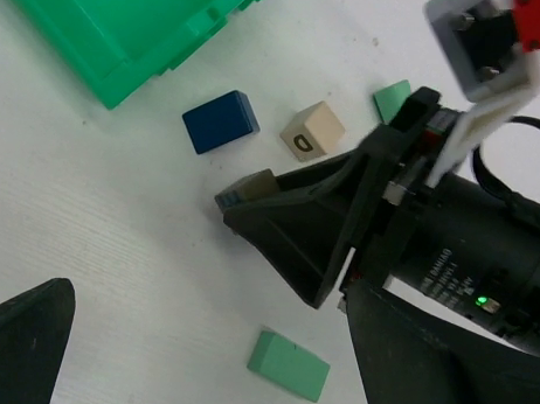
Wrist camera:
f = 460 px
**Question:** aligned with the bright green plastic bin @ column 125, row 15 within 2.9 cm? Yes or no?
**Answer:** no

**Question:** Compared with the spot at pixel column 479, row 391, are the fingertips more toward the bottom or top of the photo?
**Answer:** top

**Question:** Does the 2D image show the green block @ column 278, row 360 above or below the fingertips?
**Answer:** below

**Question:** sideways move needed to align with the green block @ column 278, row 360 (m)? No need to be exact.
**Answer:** right by 0.04 m

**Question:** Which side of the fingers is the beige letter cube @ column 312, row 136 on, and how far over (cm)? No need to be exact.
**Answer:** right by 7 cm

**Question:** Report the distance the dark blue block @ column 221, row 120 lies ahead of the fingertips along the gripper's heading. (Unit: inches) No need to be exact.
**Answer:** 7 in

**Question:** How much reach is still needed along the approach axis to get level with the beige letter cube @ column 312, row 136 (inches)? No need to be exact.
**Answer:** 8 in

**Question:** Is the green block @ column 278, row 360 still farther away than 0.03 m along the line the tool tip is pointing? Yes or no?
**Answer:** yes

